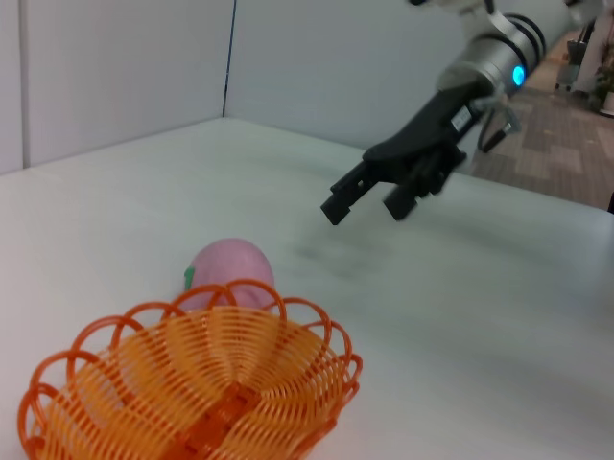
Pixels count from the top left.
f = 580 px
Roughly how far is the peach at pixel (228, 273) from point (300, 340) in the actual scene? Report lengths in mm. 72
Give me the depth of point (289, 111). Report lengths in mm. 856
